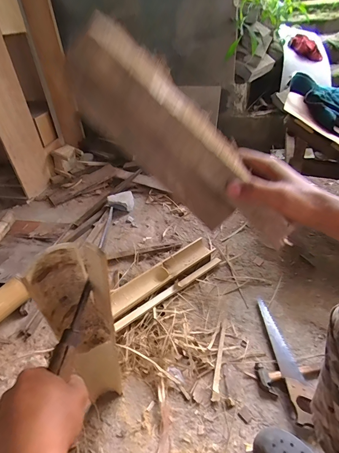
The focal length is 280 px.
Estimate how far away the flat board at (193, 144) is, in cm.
32.7
